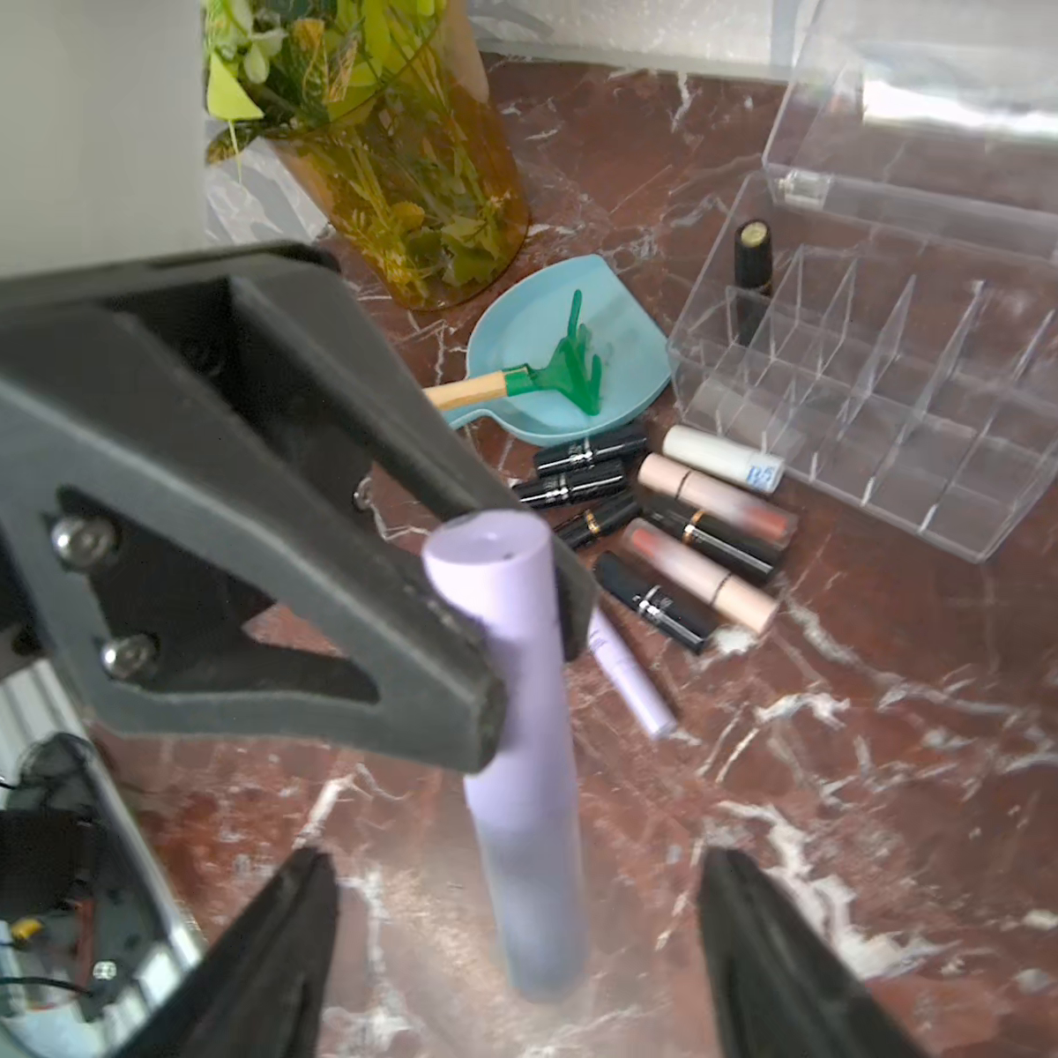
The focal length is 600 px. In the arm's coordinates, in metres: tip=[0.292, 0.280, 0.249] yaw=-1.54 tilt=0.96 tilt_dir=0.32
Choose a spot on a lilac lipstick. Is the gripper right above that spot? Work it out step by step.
Lilac lipstick: pixel (533, 916)
Spot straight below the gripper: (517, 872)
Gap right in the picture ≈ 0.001 m
Gap up in the picture ≈ -0.006 m
Picture right, in the arm's axes = (cos(yaw), sin(yaw)) = (cos(-1.54), sin(-1.54)) = (0.031, -1.000)
Picture up, in the arm's axes = (-sin(yaw), cos(yaw)) = (1.000, 0.031)
Move = gap right × picture right + gap up × picture up = 0.001 × (0.031, -1.000) + (-0.006) × (1.000, 0.031) = (-0.006, -0.001) m
Target = tip + move = (0.292, 0.280) + (-0.006, -0.001) = (0.286, 0.279) m
Length of the move = √((-0.006)² + (-0.001)²) = 0.006 m
Lined up (within 0.02 m)? 0.006 < 0.02, so yes
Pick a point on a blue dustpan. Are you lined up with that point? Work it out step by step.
Blue dustpan: pixel (512, 338)
Spot straight below the gripper: (517, 872)
Gap right in the picture ≈ -0.098 m
Gap up in the picture ≈ 0.330 m
Picture right, in the arm's axes = (cos(yaw), sin(yaw)) = (cos(-1.54), sin(-1.54)) = (0.031, -1.000)
Picture up, in the arm's axes = (-sin(yaw), cos(yaw)) = (1.000, 0.031)
Move = gap right × picture right + gap up × picture up = -0.098 × (0.031, -1.000) + 0.330 × (1.000, 0.031) = (0.327, 0.108) m
Target = tip + move = (0.292, 0.280) + (0.327, 0.108) = (0.619, 0.388) m
Length of the move = √(0.327² + 0.108²) = 0.344 m
Lined up (within 0.02 m)? 0.344 ≥ 0.02, so no
